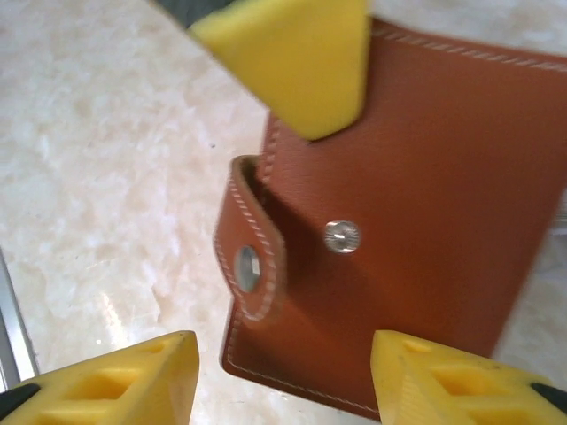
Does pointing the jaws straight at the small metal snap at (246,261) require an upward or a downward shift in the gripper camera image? Up
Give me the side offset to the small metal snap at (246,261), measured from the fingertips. Left: 0.008 m
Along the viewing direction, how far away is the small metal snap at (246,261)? Approx. 0.074 m
